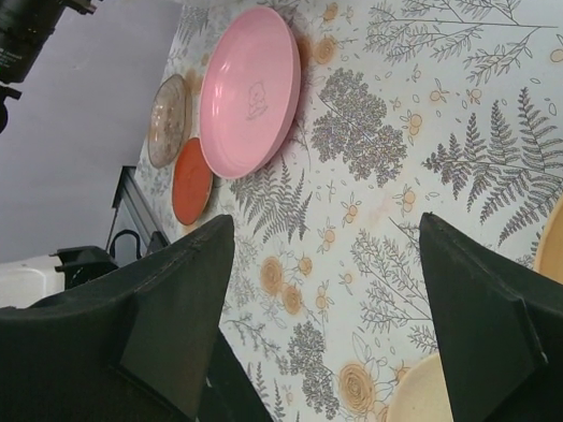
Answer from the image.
Q: Does reaching the pink plate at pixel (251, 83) mean moving the hand left or right?
A: left
Q: After a 740 millimeters push forward along its pointing axis, is the end effector still shy of the pink plate?
A: no
